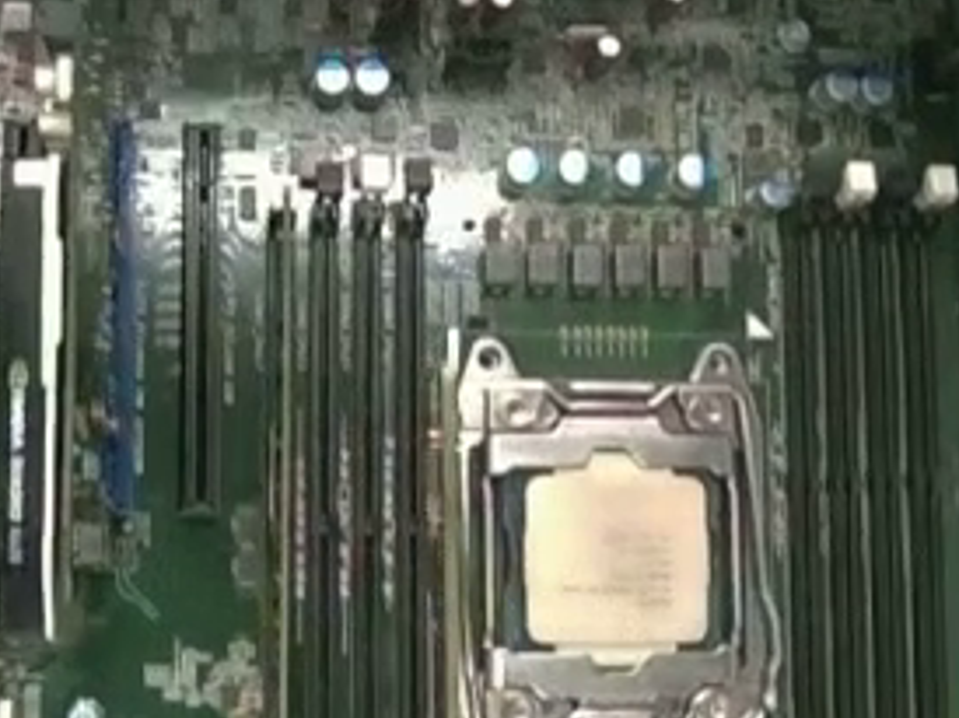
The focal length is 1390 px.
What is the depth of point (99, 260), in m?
0.277
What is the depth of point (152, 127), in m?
0.326
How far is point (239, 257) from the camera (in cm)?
32.4
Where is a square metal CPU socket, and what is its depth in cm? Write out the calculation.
Position in the image: (621, 614)
Edge pixels: (460, 560), (765, 556)
Size in the image = sqrt((765 - 460)**2 + (560 - 556)**2) = 305 px
Actual size ~ 7.2 cm
Distance = focal length * actual size / size in the image = 1390 * 7.2 / 305 = 32.8 cm
